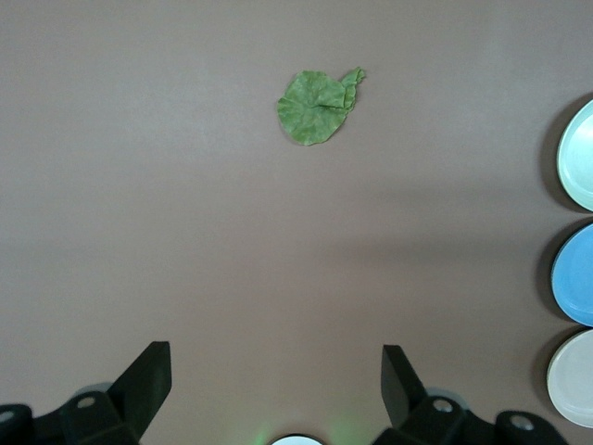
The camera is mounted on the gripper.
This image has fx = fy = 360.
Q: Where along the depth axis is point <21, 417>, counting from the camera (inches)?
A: 4.0 inches
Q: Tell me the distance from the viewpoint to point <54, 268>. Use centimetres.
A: 64.9 centimetres
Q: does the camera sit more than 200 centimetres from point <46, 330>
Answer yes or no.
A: no
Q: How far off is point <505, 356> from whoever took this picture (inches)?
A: 26.1 inches
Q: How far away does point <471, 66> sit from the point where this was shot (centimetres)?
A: 56.1 centimetres
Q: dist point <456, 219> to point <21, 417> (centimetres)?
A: 62.0 centimetres
